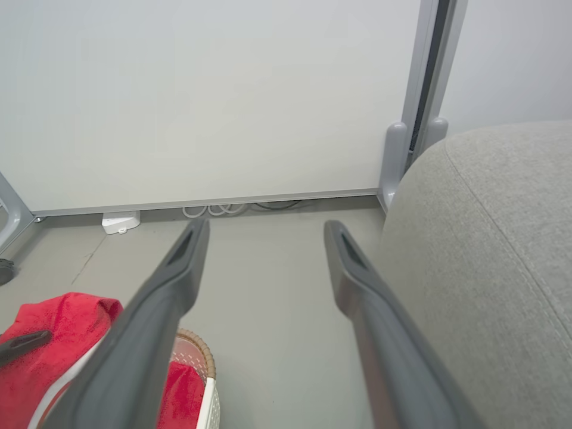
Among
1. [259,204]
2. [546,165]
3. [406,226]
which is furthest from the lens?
[259,204]

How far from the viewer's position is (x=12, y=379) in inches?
7.93

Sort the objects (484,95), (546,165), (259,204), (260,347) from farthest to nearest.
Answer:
(259,204)
(484,95)
(260,347)
(546,165)

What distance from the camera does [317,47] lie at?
50.2cm

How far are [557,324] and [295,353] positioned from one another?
396mm

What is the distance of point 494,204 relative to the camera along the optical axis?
0.818 feet

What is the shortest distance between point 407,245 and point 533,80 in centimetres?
47.8

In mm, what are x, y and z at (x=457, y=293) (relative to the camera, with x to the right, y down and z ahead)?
(139, 64, 243)

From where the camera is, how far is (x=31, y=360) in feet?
0.691

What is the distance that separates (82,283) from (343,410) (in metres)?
0.602

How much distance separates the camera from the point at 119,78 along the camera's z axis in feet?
1.715

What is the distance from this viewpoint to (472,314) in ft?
0.734

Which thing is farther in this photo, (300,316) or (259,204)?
(259,204)

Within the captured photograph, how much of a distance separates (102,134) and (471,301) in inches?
27.17

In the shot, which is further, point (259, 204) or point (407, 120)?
point (259, 204)

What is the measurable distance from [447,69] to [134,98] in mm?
592

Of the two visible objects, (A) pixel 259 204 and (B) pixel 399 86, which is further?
(A) pixel 259 204

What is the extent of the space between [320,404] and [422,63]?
0.596 meters

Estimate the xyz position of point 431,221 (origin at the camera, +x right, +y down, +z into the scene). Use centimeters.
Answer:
(14.6, 0.7, 30.1)

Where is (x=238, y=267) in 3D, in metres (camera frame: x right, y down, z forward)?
(-0.107, 0.118, 0.651)

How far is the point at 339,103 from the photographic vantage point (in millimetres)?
569

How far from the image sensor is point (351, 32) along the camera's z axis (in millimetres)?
489

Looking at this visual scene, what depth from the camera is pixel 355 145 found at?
2.069 ft
